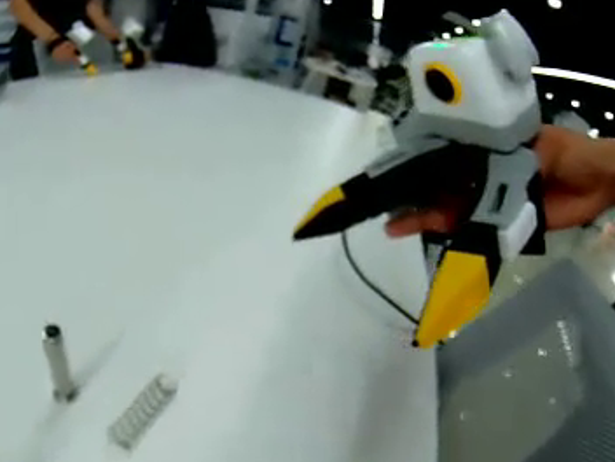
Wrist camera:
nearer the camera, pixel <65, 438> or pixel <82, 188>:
Pixel <65, 438>
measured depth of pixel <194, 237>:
14 in
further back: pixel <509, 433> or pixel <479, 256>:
Pixel <509, 433>
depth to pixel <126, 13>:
99 in
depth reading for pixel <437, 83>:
8 in
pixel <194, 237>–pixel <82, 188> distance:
6 in
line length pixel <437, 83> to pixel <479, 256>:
4 in
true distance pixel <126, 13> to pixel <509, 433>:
136 in
